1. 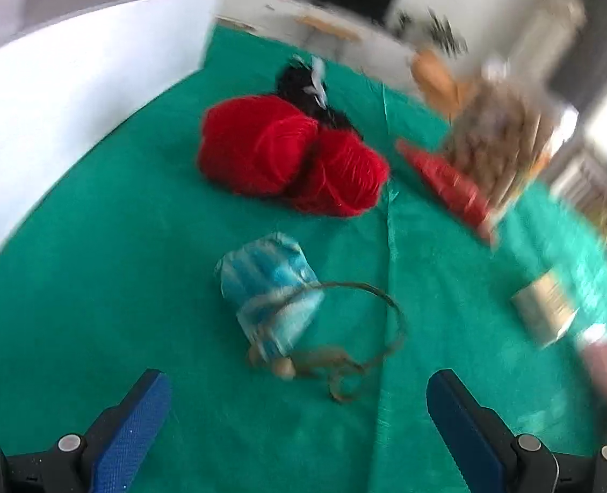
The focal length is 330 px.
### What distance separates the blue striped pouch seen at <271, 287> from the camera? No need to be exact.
Somewhere near 128 mm.

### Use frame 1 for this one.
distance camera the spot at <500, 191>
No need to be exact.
About 283 mm from the camera.

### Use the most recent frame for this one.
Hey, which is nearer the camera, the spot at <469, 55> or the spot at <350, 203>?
Pretty sure it's the spot at <350, 203>.

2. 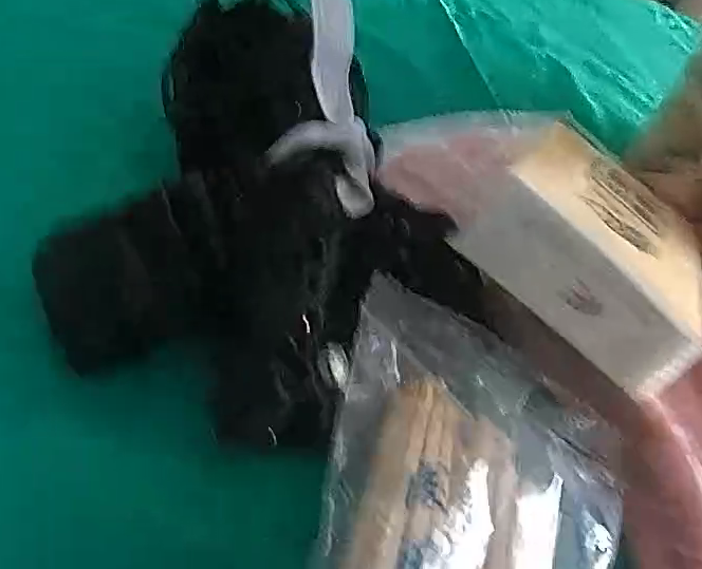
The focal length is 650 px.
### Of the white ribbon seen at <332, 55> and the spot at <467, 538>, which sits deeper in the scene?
The white ribbon seen at <332, 55> is more distant.

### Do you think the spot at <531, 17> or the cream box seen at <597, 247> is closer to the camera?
The cream box seen at <597, 247> sits closer.

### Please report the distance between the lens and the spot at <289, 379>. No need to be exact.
I'd say 132 mm.

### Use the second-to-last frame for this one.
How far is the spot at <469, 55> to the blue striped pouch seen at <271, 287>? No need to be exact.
Estimated: 3092 mm.

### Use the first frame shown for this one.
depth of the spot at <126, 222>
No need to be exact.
The depth is 162 mm.

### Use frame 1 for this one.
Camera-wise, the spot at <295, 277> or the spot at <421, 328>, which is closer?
Looks like the spot at <295, 277>.

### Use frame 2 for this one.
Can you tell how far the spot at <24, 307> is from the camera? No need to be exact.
Close to 144 mm.

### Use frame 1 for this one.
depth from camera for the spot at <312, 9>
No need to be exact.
It's roughly 2161 mm from the lens.

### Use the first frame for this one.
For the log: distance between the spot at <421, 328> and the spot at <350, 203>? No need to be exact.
They're about 86 mm apart.

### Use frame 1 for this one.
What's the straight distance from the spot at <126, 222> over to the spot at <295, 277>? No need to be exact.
Estimated: 101 mm.

